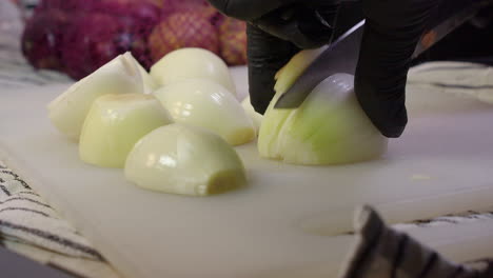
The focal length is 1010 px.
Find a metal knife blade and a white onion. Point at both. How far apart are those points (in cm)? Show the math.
Metal knife blade: at (320, 68), depth ~ 67.1 cm
White onion: at (319, 124), depth ~ 64.8 cm
Gap across the image ~ 3.8 cm
Depth gap = 67.1 - 64.8 = 2.3 cm
Straight-line distance = sqrt(gap across the image**2 + depth gap**2) = sqrt(3.8**2 + 2.3**2) = 4.4 cm
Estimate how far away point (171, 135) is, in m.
0.610
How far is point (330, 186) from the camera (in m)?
0.607
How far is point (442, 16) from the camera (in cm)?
72.9
